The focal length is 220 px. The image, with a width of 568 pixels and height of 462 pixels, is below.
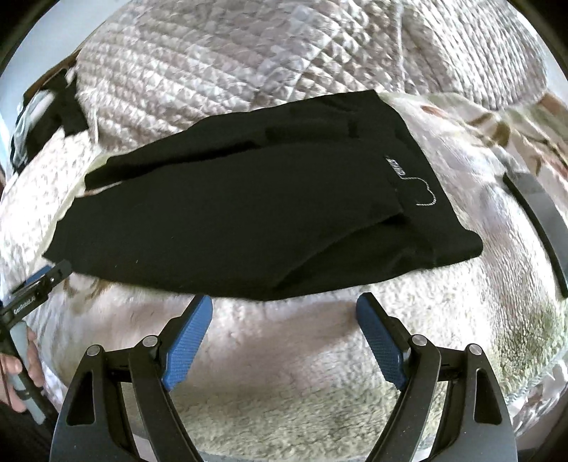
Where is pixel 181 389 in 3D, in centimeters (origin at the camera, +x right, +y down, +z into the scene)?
(-6.1, 9.2, 10.0)

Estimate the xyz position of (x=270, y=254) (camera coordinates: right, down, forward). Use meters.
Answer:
(-0.008, 0.010, 0.143)

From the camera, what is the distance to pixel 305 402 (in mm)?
91

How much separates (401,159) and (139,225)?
284 millimetres

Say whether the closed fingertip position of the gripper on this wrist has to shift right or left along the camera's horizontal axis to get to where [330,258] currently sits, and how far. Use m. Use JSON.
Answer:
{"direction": "right", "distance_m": 0.029}

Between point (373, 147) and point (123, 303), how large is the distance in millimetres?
291

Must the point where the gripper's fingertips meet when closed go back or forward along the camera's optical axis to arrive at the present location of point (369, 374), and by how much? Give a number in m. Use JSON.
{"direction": "back", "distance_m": 0.036}

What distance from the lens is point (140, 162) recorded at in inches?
10.96

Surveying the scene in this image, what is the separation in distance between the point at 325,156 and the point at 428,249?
0.14 m

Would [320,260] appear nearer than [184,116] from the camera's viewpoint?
Yes

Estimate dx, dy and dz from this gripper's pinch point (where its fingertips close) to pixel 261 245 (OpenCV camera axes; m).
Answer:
(-0.016, -0.032, 0.021)

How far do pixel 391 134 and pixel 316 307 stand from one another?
23.1 centimetres

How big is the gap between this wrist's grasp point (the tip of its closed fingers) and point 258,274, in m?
0.02

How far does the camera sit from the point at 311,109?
0.990 feet

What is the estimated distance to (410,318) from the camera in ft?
0.34

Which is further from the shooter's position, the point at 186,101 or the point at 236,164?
the point at 186,101

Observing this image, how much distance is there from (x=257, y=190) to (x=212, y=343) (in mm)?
133

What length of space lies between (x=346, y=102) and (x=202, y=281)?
0.33 meters

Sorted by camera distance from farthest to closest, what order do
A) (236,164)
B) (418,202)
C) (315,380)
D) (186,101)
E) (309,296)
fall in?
(186,101) > (236,164) > (418,202) > (309,296) > (315,380)

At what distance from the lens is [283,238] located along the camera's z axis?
150 millimetres

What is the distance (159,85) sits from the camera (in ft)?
1.14

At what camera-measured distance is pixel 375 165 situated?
0.613 feet

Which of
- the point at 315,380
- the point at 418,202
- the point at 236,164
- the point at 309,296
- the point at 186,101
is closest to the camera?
the point at 315,380

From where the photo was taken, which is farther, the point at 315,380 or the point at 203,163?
the point at 203,163

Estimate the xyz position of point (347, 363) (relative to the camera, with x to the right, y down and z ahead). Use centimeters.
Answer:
(3.5, 6.6, 10.0)

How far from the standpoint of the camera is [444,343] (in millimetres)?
90

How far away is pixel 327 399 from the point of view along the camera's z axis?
90mm
